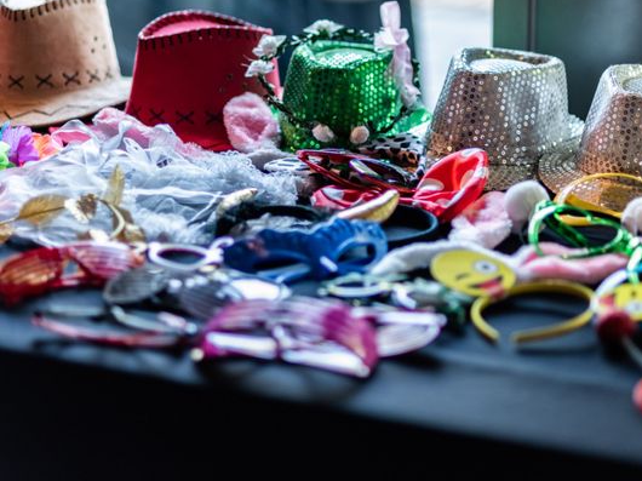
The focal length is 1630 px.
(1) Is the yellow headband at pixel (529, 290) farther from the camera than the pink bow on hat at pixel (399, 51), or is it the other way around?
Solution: the pink bow on hat
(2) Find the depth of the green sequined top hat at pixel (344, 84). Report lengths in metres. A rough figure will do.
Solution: 2.1 meters
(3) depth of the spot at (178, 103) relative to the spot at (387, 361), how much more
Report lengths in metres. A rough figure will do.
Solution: 0.6 meters
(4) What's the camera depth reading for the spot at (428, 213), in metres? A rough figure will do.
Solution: 1.9 meters
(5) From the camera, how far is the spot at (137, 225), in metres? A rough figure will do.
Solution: 1.9 meters
